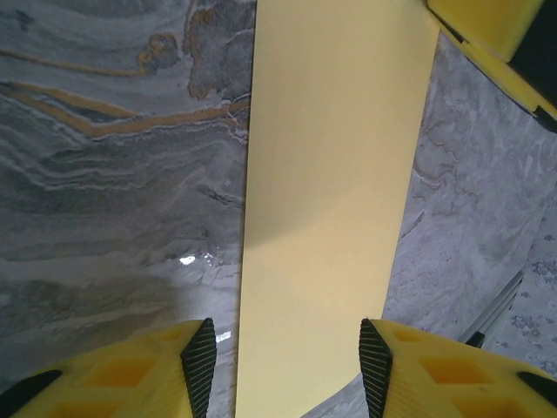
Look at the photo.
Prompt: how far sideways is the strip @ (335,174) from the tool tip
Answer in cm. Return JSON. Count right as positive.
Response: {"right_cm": 1.7}

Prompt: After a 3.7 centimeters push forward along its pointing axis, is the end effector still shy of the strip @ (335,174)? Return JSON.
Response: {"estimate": true}

